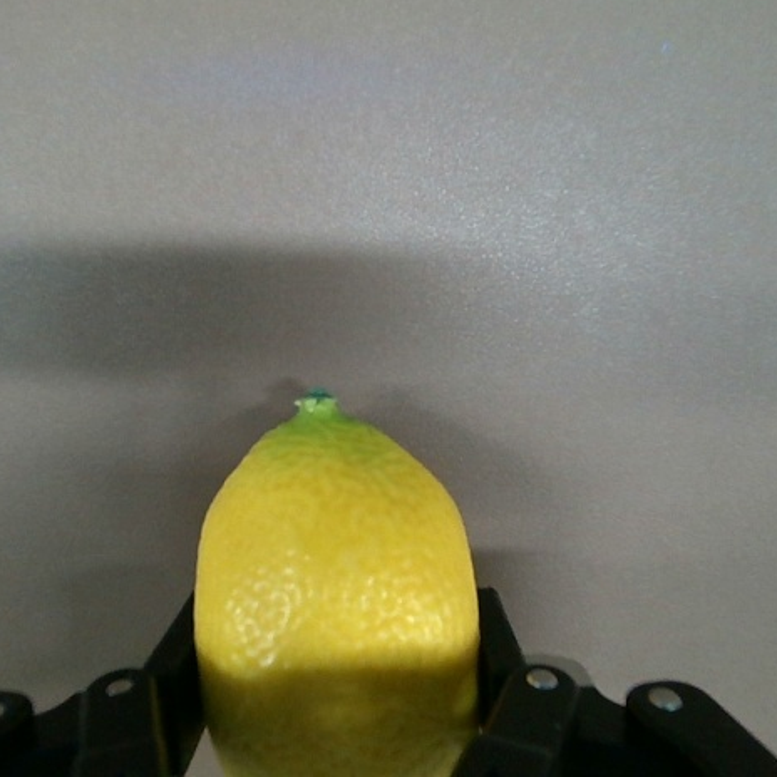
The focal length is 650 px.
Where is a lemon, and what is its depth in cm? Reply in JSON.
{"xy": [339, 596], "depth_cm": 11.1}
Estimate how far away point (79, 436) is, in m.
0.160
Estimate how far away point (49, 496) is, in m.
0.162
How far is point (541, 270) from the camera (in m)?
0.158
